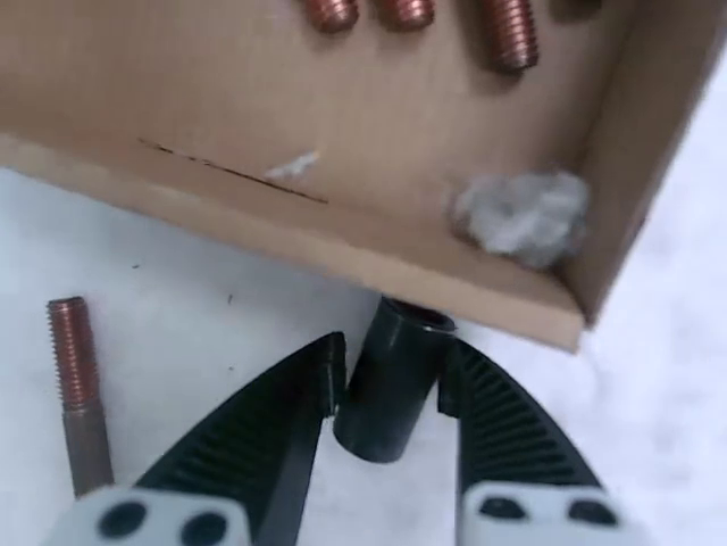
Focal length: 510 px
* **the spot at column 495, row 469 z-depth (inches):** 3
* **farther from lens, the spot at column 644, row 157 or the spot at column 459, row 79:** spot at column 459, row 79
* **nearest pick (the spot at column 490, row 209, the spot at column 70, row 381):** spot at column 490, row 209
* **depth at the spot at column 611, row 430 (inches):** 5
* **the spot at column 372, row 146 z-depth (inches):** 5
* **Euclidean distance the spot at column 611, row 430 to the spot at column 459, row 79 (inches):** 4
